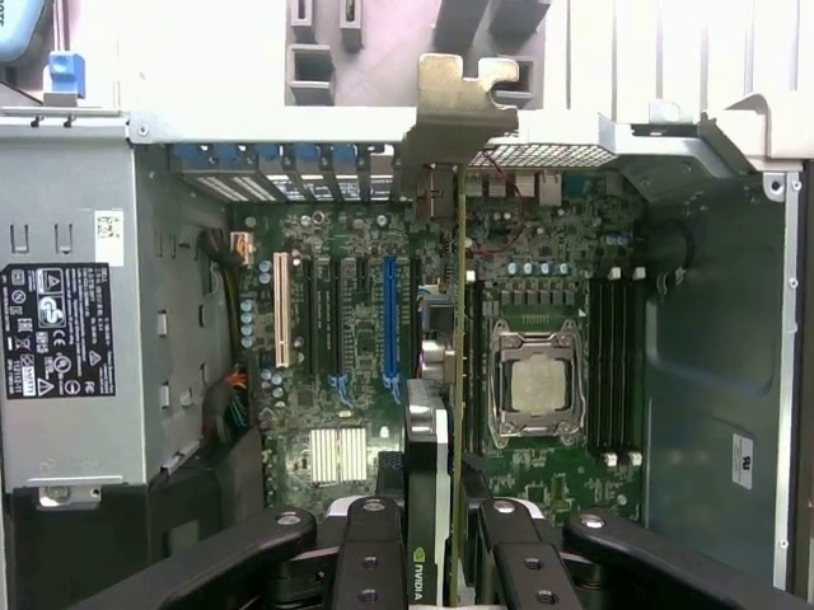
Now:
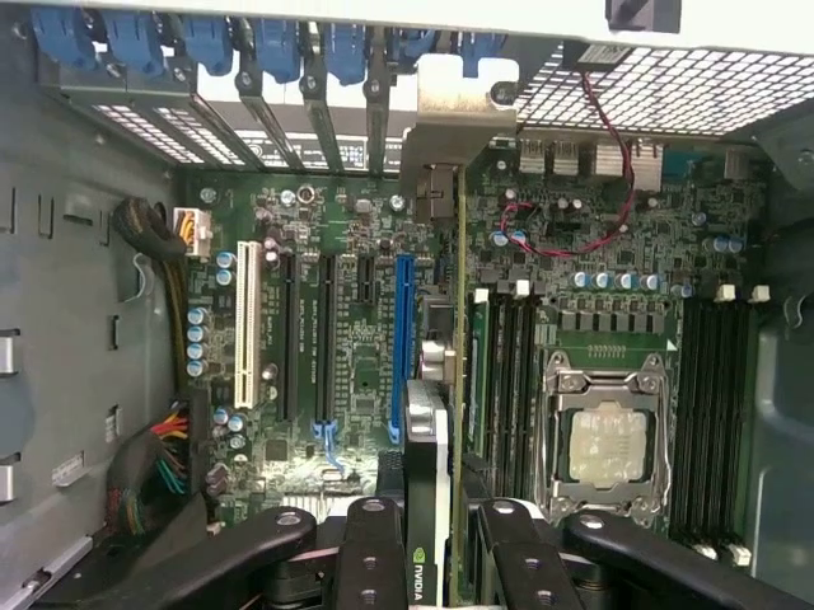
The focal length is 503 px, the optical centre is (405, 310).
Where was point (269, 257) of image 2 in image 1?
[295, 262]
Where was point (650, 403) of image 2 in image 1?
[567, 354]
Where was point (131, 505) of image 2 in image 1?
[219, 424]
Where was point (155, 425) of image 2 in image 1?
[227, 377]
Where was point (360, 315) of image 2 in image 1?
[359, 300]
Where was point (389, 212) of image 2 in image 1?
[376, 227]
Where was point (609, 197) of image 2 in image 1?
[532, 209]
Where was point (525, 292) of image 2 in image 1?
[473, 279]
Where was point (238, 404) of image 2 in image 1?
[278, 364]
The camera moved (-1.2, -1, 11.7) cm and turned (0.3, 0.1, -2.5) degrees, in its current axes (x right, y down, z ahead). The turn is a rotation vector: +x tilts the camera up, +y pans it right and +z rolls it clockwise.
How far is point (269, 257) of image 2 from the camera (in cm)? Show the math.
Match in image 1: (295, 262)
Lens distortion: small
With the camera's turn undone = (295, 262) rotated by (-0.3, -0.1, 2.5) degrees = (296, 260)
Disparity in x = 296 - 269 = 27 px
Pixels from centre = 296 - 405 = -109 px
Depth = (focal length * move right - pixels from centre * move ahead) / disparity = (503 * (-1.2) - (-109) * 11.7) / 27 = (-603.6 - (-1275.3)) / 27 = 671.7 / 27 = 24.9 cm
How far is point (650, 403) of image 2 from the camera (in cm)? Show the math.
Match in image 1: (567, 354)
Lens distortion: small
With the camera's turn undone = (567, 354) rotated by (-0.3, -0.1, 2.5) degrees = (564, 364)
Disparity in x = 564 - 650 = -86 px
Pixels from centre = 564 - 405 = 159 px
Depth = (focal length * move right - pixels from centre * move ahead) / disparity = (503 * (-1.2) - 159 * 11.7) / (-86) = (-603.6 - 1860.3) / (-86) = -2463.9 / (-86) = 28.7 cm
